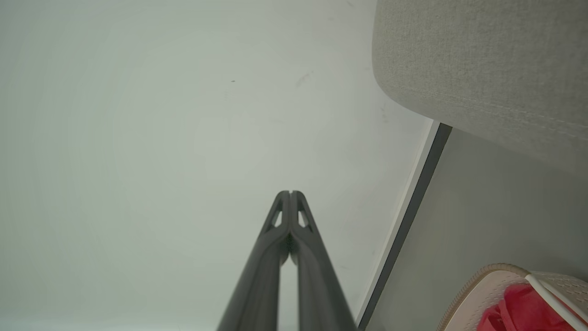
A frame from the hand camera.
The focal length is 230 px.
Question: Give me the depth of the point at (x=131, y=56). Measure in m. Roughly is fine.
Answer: Close to 0.49 m.

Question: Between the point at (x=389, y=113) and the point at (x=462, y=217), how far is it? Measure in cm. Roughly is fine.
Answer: Around 33 cm.

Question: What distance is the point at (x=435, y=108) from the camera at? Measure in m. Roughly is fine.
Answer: 0.27 m, roughly.

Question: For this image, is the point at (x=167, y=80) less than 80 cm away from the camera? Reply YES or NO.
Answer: YES

